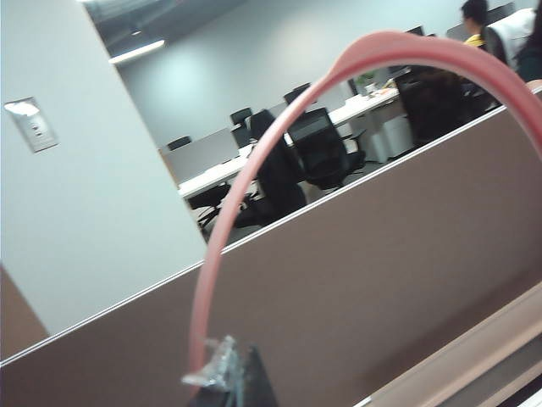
camera-to-spot at pixel (363,97) distance = 4.31 meters.
Distance (the spot at pixel (268,204), the spot at pixel (178,94)) = 2.80 meters.
front-most of the spot at pixel (268,204), the spot at pixel (91,60) = The spot at pixel (91,60).
point-to-point distance the spot at pixel (405,283)–the spot at pixel (318,340) = 0.16 meters.
nearer to lens (the spot at pixel (318,340) / the spot at pixel (17,236)) = The spot at pixel (318,340).
the spot at pixel (178,94) camera range = 5.16 meters.
distance from the spot at pixel (91,60) to the spot at pixel (17,236) = 1.00 meters.
